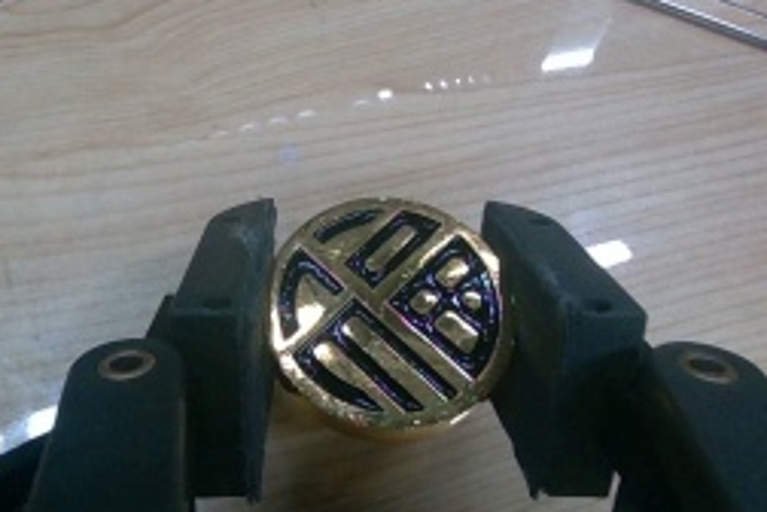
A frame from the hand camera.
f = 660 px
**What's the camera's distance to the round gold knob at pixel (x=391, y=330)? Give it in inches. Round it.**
3 in, roughly.

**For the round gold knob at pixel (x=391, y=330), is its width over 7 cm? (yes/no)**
no

